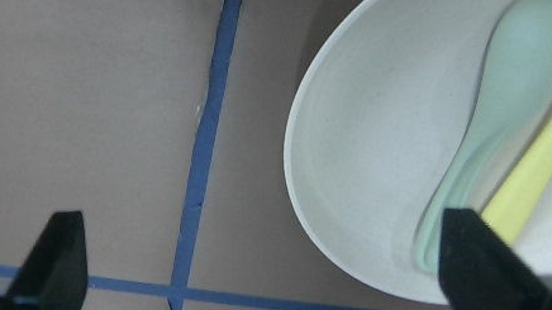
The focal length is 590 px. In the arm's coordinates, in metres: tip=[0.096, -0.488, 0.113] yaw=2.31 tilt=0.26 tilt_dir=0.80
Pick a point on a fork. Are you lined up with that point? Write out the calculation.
Fork: at (510, 205)
Spot straight below the gripper: (244, 39)
Gap right in the image ≈ 0.131 m
Gap up in the image ≈ -0.087 m
Image right, in the arm's axes = (cos(yaw), sin(yaw)) = (cos(2.31), sin(2.31)) = (-0.674, 0.739)
Image up, in the arm's axes = (-sin(yaw), cos(yaw)) = (-0.739, -0.674)
Move = gap right × image right + gap up × image up = 0.131 × (-0.674, 0.739) + (-0.087) × (-0.739, -0.674) = (-0.024, 0.155) m
New position = tip + move = (0.096, -0.488) + (-0.024, 0.155) = (0.072, -0.333) m
Length of the move = √((-0.024)² + 0.155²) = 0.157 m
Lined up (within 0.02 m)? 0.157 ≥ 0.02, so no
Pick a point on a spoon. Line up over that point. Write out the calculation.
Spoon: at (531, 41)
Spot straight below the gripper: (244, 39)
Gap right in the image ≈ 0.123 m
Gap up in the image ≈ 0.001 m
Image right, in the arm's axes = (cos(yaw), sin(yaw)) = (cos(2.31), sin(2.31)) = (-0.674, 0.739)
Image up, in the arm's axes = (-sin(yaw), cos(yaw)) = (-0.739, -0.674)
Move = gap right × image right + gap up × image up = 0.123 × (-0.674, 0.739) + 0.001 × (-0.739, -0.674) = (-0.084, 0.090) m
New position = tip + move = (0.096, -0.488) + (-0.084, 0.090) = (0.012, -0.398) m
Length of the move = √((-0.084)² + 0.090²) = 0.123 m
Lined up already (within 0.02 m)? 0.123 ≥ 0.02, so no
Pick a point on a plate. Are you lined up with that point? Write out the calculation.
Plate: at (381, 109)
Spot straight below the gripper: (244, 39)
Gap right in the image ≈ 0.066 m
Gap up in the image ≈ -0.039 m
Image right, in the arm's axes = (cos(yaw), sin(yaw)) = (cos(2.31), sin(2.31)) = (-0.674, 0.739)
Image up, in the arm's axes = (-sin(yaw), cos(yaw)) = (-0.739, -0.674)
Move = gap right × image right + gap up × image up = 0.066 × (-0.674, 0.739) + (-0.039) × (-0.739, -0.674) = (-0.016, 0.075) m
New position = tip + move = (0.096, -0.488) + (-0.016, 0.075) = (0.080, -0.413) m
Length of the move = √((-0.016)² + 0.075²) = 0.077 m
Lined up (within 0.02 m)? 0.077 ≥ 0.02, so no
